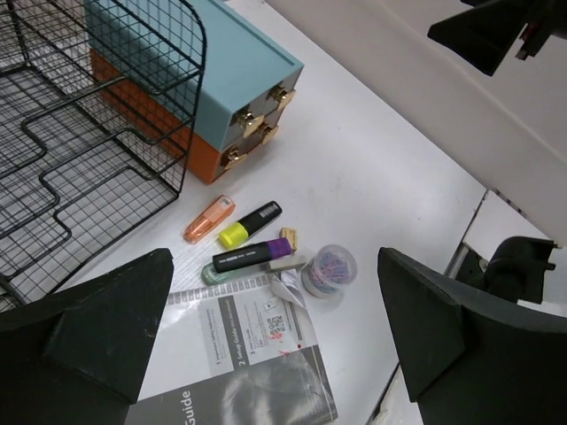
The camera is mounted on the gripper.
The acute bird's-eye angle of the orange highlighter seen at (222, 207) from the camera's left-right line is 55 deg.
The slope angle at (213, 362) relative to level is 1 deg.
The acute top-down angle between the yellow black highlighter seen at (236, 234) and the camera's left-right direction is 46 deg.
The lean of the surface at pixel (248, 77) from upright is 89 deg.
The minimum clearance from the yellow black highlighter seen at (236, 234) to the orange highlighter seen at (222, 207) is 0.5 inches.
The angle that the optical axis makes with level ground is 53 deg.
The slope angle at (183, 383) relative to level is 0 deg.
